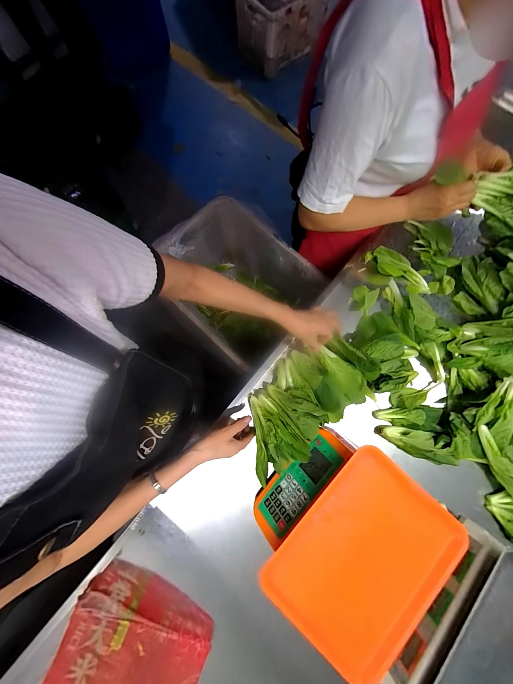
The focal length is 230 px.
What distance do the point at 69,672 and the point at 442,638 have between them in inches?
27.08

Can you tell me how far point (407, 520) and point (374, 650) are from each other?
19.0 cm

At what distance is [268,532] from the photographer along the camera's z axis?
1.430 ft

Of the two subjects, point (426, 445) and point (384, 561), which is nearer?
point (384, 561)

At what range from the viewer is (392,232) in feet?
2.127

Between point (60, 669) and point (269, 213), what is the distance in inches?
80.79

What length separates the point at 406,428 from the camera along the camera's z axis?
1.691ft

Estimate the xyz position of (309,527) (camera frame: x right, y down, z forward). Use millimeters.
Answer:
(93, 326, 399)

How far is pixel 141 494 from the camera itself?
0.359m

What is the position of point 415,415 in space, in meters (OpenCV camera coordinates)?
(0.361, 0.167, 0.516)

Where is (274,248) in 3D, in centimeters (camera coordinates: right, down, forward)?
(6.6, -35.4, 86.3)

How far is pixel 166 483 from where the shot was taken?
0.375m

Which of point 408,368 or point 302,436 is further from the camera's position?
point 408,368

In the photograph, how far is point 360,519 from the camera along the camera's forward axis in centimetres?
40.4

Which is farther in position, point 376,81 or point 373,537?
point 373,537

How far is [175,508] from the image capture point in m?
1.592

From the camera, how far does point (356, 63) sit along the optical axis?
12.28 inches

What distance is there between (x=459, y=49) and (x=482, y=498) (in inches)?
36.01

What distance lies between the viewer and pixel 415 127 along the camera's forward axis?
1.257ft

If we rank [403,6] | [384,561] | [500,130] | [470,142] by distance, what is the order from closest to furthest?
[403,6]
[384,561]
[470,142]
[500,130]

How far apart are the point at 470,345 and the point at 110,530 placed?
80.7 cm

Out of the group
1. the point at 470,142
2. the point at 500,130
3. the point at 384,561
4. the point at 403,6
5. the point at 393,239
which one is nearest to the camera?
the point at 403,6

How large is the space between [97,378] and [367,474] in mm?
454
